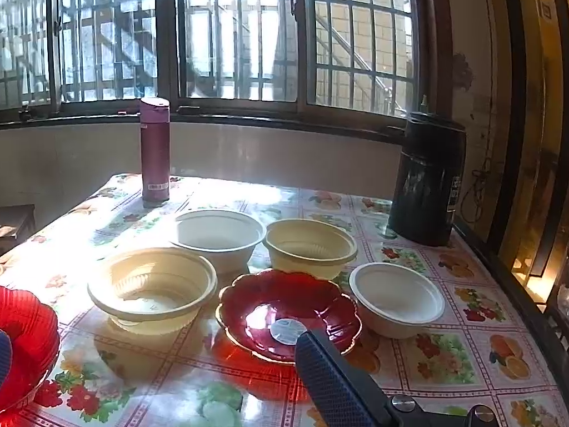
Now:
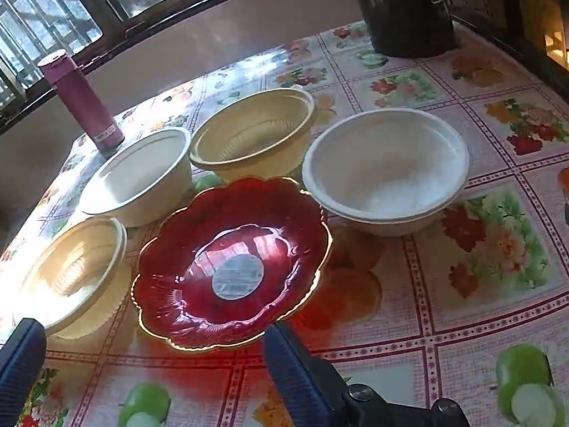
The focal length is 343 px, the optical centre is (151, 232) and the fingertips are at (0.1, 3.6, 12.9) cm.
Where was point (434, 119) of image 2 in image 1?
[427, 281]
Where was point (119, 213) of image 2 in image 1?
[206, 255]
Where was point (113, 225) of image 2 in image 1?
[200, 262]
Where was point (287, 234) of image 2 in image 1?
[326, 316]
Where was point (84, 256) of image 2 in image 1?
[149, 274]
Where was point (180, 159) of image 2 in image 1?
[260, 240]
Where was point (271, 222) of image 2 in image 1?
[316, 306]
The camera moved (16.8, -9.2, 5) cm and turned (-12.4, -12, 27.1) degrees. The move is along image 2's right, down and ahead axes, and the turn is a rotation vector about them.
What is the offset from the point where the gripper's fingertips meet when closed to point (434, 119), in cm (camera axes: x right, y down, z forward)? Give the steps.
In image 1: (427, 281)
Lens distortion: too large to triangulate
Depth ≈ 18.5 cm
Right of the camera ≈ 21.8 cm
Down from the camera ≈ -8.7 cm
Offset = (right, down, depth) - fingertips = (21.8, -8.7, 18.5) - (0.1, 3.6, 12.9) = (21.7, -12.3, 5.6) cm
Would closing now pinch that exact spot? no
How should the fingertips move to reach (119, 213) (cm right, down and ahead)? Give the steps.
In image 1: (206, 255)
Lens distortion: small
Corrected for the turn = (206, 255) rotated by (12.4, 12, -27.1) degrees = (269, 134)
Parallax in x = 269 - 119 = 150 px
Pixels from centre = 269 - 151 = 118 px
Depth = (focal length × move right - pixels from centre × move ahead) / parallax = (343 × 16.8 - 118 × 5) / 150 = (5762.4 - 590) / 150 = 5172.4 / 150 = 34.5 cm
Right of the camera = (x - centre x) × depth / focal length = (119 - 151) × 34.5 / 343 = -3.2 cm
Down from the camera = (y - centre y) × depth / focal length = (213 - 232) × 34.5 / 343 = -1.9 cm
Offset = (right, down, depth) - fingertips = (-3.2, -1.9, 34.5) - (0.1, 3.6, 12.9) = (-3.3, -5.5, 21.6) cm
Would closing now pinch that exact spot? no
